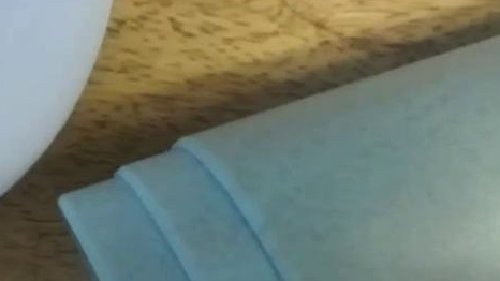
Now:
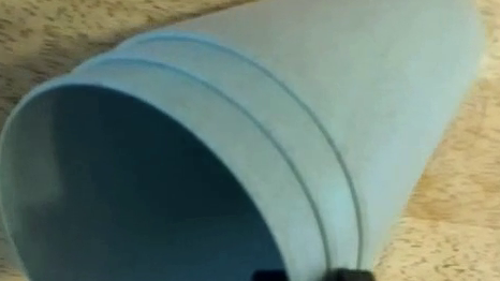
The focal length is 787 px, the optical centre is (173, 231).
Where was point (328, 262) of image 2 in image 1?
moved
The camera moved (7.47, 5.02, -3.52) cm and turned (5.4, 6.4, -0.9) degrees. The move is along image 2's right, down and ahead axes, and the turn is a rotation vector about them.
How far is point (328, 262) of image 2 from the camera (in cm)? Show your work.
In image 1: it moved, so can't triangulate
Depth ~ 16.0 cm
